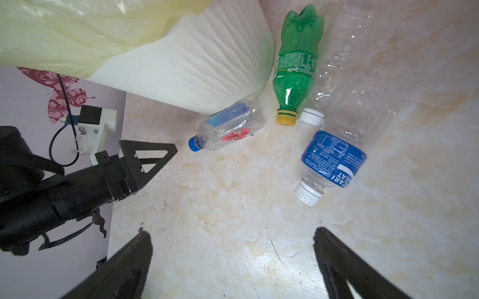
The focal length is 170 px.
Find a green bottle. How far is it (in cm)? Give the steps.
Location: (301, 31)
Opposite edges: (276, 61), (314, 68)
Size in the image = sqrt((314 - 276)**2 + (68 - 61)**2) = 39 px
Real size ~ 5.5 cm
Distance = focal length * real size / size in the image = 170 * 5.5 / 39 = 24.0 cm
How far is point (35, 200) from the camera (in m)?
0.20
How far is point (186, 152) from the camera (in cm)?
42.2
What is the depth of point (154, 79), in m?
0.19
